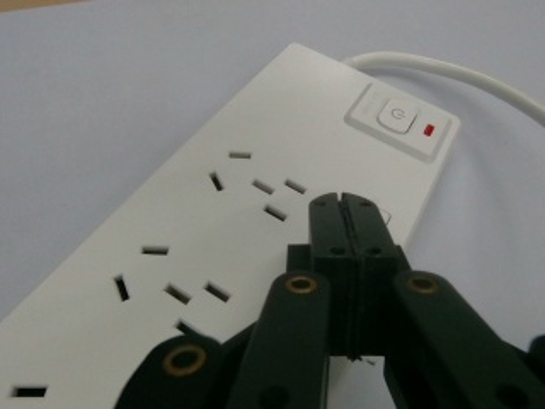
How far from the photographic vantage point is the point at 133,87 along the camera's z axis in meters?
0.185

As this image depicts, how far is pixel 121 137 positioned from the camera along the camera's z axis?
0.169 metres

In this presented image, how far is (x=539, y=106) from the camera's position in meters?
0.144

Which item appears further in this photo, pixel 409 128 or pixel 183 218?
pixel 409 128

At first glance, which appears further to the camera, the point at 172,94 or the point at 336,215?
the point at 172,94

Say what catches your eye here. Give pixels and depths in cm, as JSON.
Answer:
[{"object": "switch", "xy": [399, 120], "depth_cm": 14.4}, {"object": "strip", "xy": [196, 230], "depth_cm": 11.8}]

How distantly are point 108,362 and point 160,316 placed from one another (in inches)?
0.64

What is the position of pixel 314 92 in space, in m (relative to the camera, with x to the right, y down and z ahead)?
(0.018, -0.046, 0.153)

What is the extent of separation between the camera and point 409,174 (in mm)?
133

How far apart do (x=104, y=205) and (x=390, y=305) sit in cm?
12.0

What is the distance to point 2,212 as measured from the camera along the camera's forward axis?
0.484ft

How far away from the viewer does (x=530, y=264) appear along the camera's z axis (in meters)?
0.142

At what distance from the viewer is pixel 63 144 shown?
0.543ft

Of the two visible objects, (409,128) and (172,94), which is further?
(172,94)

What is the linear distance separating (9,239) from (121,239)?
56 mm

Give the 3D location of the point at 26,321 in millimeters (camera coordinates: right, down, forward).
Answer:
(-65, 31, 103)

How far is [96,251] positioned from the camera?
114 mm

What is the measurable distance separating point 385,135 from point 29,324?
0.128 m
